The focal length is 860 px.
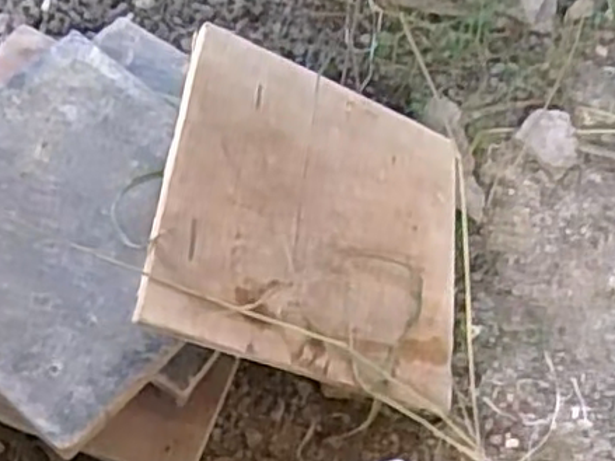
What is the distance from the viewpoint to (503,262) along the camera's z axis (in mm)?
733

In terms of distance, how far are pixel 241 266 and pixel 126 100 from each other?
183mm

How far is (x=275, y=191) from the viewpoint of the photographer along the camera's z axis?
62.8 cm

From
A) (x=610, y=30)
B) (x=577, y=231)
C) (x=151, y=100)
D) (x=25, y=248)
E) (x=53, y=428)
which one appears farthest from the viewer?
(x=610, y=30)

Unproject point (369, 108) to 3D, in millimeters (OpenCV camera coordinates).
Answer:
(51, -101, 711)

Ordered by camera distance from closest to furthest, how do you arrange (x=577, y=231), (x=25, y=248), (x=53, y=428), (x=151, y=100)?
(x=53, y=428), (x=25, y=248), (x=151, y=100), (x=577, y=231)

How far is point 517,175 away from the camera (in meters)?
0.77

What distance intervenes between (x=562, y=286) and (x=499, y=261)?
55mm

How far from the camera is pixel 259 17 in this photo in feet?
2.71

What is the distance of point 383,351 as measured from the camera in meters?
0.64

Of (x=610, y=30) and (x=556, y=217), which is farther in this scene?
(x=610, y=30)

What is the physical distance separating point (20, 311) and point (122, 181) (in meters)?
0.12

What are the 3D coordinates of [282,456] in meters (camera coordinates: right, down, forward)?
(-0.019, 0.166, 0.633)

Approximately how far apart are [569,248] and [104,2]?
1.552 feet

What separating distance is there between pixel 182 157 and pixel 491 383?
0.30 metres

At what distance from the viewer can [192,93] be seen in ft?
2.03

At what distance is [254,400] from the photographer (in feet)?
2.13

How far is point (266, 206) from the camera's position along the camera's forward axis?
620mm

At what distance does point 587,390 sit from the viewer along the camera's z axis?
68.3cm

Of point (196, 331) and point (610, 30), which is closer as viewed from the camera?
point (196, 331)

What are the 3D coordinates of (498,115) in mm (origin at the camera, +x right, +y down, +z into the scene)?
(174, -105, 790)

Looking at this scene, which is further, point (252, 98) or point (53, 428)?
point (252, 98)
